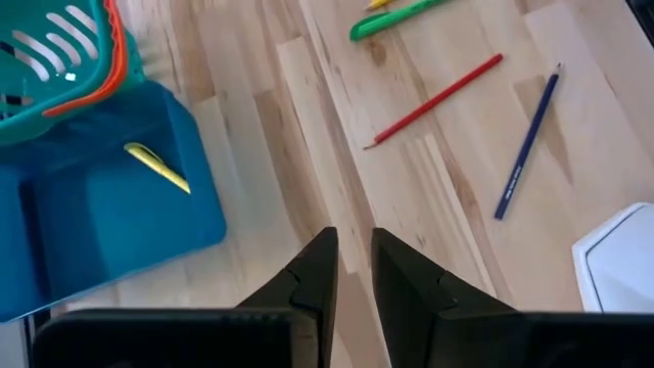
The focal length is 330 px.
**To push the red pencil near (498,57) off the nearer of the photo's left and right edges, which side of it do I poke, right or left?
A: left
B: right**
A

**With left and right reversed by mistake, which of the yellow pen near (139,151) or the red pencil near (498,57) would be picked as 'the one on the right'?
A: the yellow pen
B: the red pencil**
A

